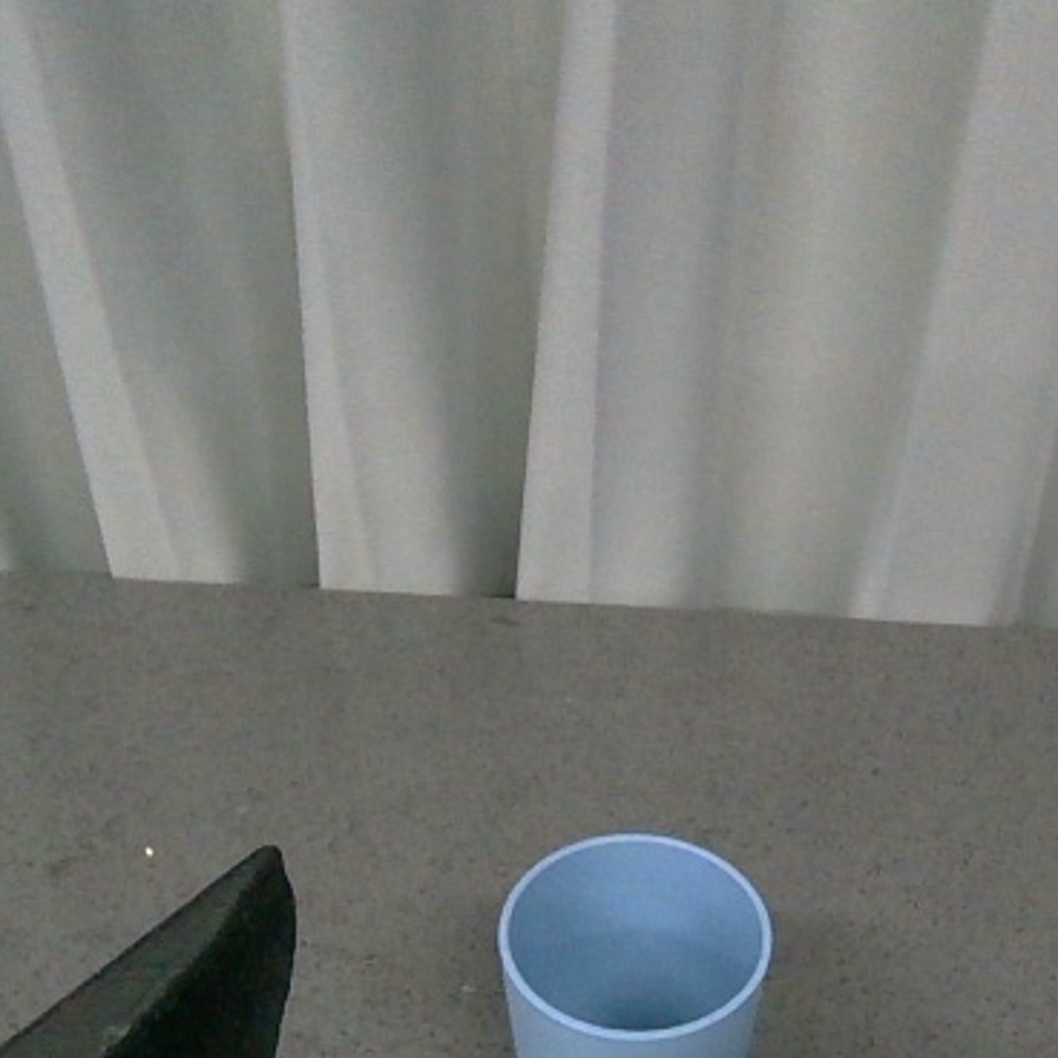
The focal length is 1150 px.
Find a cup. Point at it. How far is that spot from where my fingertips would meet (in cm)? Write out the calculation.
Where the fingertips would meet: pixel (752, 888), depth ≈ 10.2 cm
Cup: pixel (636, 944), depth ≈ 38.7 cm
Forward = object depth − fingertip depth = 38.7 − 10.2 = 28.5 cm
Right of the fingertips ≈ -1.4 cm
Down from the fingertips ≈ 7.9 cm
Straight-line distance = √(forward² + right² + down²) = √(28.5² + (-1.4)² + 7.9²) = 29.6 cm
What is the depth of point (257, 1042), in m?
0.092
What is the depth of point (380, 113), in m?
0.555
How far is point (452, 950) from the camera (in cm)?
46.4
